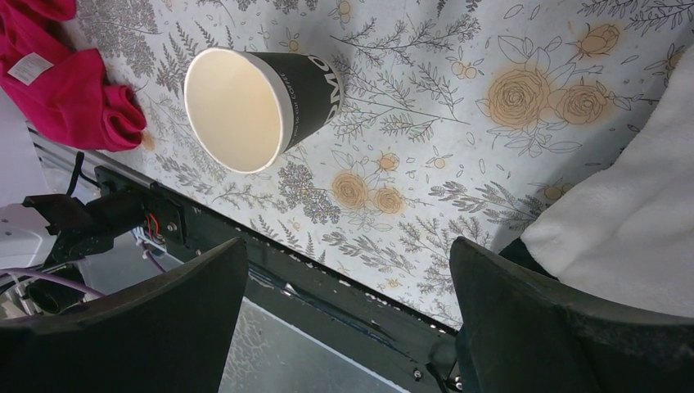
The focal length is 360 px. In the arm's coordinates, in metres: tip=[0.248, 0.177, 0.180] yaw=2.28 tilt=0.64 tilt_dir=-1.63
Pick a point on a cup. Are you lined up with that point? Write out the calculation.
Cup: pixel (259, 106)
Spot straight below the gripper: (453, 139)
Offset right in the image ≈ -0.134 m
Offset up in the image ≈ 0.030 m
Image right, in the arm's axes = (cos(yaw), sin(yaw)) = (cos(2.28), sin(2.28)) = (-0.651, 0.759)
Image up, in the arm's axes = (-sin(yaw), cos(yaw)) = (-0.759, -0.651)
Move = offset right × image right + offset up × image up = -0.134 × (-0.651, 0.759) + 0.030 × (-0.759, -0.651) = (0.064, -0.121) m
Goal = tip + move = (0.248, 0.177) + (0.064, -0.121) = (0.312, 0.056) m
Length of the move = √(0.064² + (-0.121)²) = 0.137 m
Lined up (within 0.02 m)? 0.137 ≥ 0.02, so no
